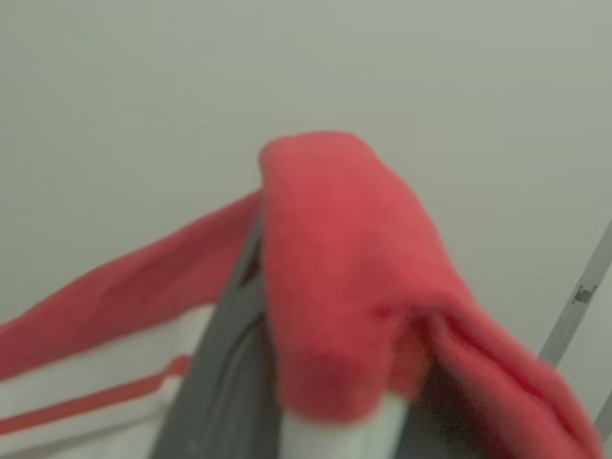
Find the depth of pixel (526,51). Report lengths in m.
0.817 m
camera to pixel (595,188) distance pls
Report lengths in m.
1.040 m
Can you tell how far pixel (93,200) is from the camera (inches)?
24.3 in
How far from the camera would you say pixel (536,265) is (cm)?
104.6 cm
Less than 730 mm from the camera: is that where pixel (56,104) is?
Yes
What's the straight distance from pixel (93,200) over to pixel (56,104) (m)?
0.101 m
